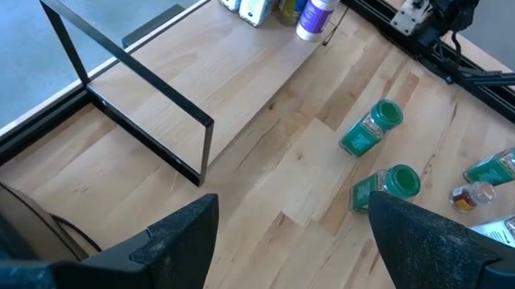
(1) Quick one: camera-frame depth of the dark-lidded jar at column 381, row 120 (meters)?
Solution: 0.413 m
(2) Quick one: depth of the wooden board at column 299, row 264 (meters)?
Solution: 0.402 m
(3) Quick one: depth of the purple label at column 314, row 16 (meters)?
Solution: 0.482 m
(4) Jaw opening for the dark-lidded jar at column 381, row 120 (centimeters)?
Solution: 4.2 cm
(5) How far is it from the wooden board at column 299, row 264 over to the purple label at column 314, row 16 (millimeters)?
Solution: 390 mm
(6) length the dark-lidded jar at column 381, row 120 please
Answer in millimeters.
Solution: 110 mm
